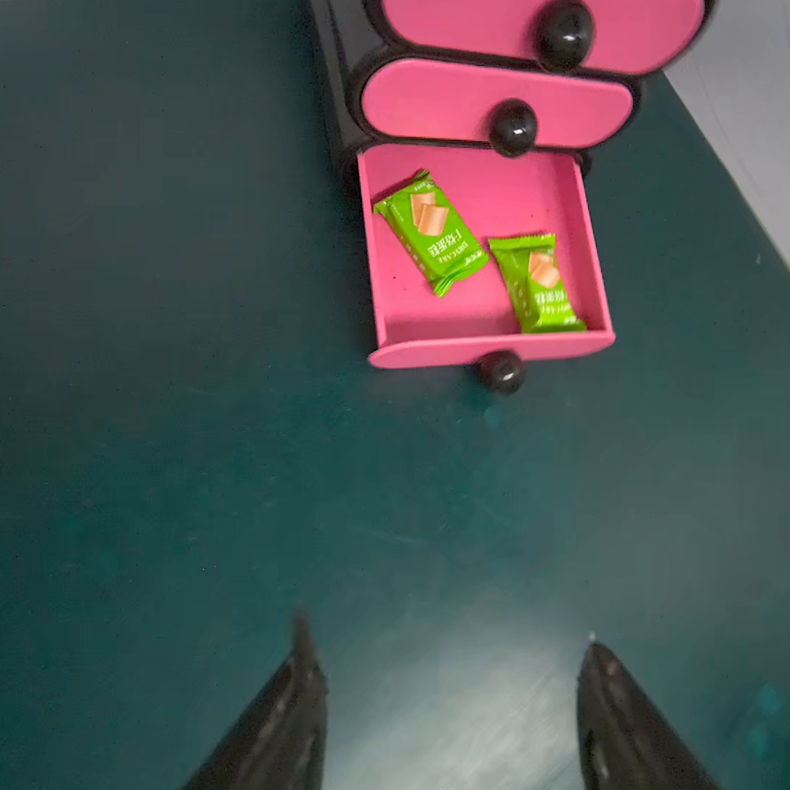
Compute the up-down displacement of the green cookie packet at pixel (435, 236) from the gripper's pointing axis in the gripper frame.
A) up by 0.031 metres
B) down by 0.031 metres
A
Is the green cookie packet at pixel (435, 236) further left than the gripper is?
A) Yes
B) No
A
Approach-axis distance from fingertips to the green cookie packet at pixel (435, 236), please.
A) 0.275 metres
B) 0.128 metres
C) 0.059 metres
A
